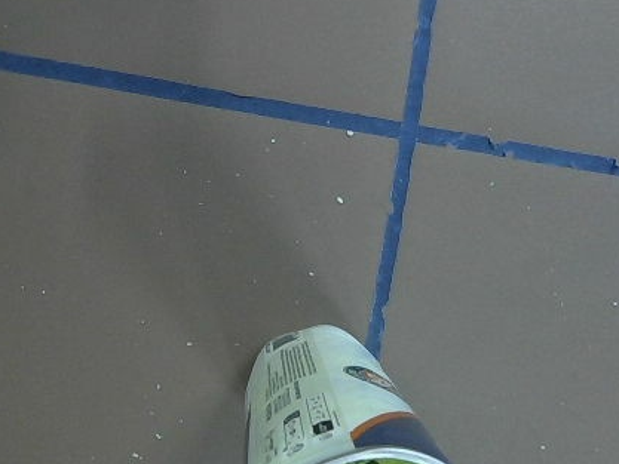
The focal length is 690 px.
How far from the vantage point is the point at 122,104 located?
380 mm

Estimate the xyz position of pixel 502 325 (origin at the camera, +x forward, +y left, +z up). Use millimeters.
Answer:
(403, -115, -56)

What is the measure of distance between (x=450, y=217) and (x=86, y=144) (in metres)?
0.206

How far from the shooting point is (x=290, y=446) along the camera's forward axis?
0.210 m

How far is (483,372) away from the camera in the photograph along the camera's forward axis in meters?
0.404

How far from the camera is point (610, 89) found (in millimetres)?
398

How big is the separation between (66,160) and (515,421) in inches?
11.78

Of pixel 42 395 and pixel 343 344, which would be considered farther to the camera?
pixel 42 395

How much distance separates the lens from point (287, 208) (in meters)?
0.389

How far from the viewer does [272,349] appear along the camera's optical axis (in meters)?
0.352

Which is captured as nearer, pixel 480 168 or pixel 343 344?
pixel 343 344

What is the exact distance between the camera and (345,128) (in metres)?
0.389

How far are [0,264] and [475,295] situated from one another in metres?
0.266

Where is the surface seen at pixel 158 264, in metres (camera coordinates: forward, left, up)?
(0.386, 0.084, -0.018)

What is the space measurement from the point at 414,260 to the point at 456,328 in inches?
1.89

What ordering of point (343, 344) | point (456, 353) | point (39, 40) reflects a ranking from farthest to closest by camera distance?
point (456, 353), point (39, 40), point (343, 344)

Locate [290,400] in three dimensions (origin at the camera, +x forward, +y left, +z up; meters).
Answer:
(0.254, 0.007, -0.063)

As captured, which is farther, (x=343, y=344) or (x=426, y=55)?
(x=426, y=55)

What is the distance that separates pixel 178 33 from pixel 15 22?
0.085 meters

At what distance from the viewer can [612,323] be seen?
0.408m

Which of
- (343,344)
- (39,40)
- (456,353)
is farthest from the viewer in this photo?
(456,353)

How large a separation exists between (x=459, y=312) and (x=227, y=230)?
0.143m

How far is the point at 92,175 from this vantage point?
0.381m
